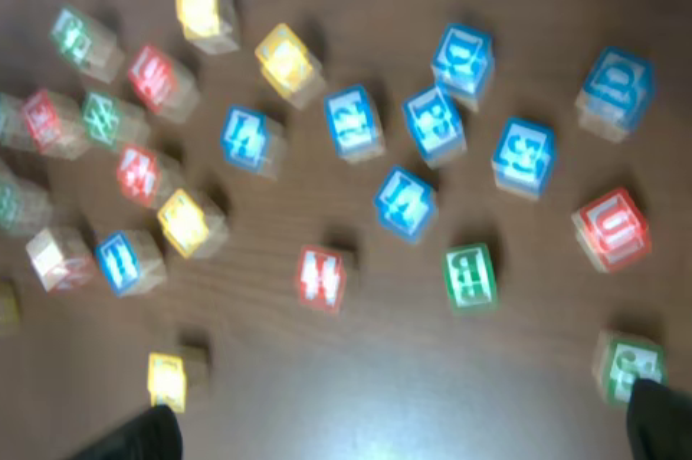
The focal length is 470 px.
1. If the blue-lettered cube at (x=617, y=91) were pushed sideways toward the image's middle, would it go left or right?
left
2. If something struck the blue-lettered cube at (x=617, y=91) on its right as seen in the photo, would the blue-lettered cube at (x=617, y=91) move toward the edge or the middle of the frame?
the middle
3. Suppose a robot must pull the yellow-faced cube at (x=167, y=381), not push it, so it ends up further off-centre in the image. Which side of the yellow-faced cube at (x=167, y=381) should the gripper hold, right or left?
left
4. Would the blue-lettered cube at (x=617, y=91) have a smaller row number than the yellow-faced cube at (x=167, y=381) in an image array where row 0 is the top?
yes
